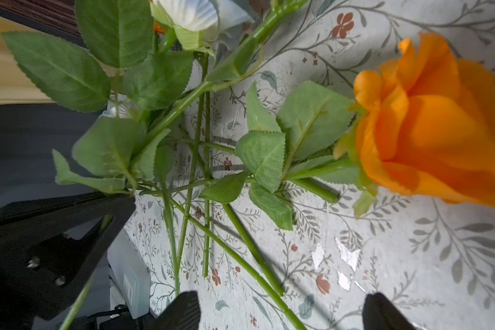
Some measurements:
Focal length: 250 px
To line up with the stem near (230, 212), the gripper must shift left.
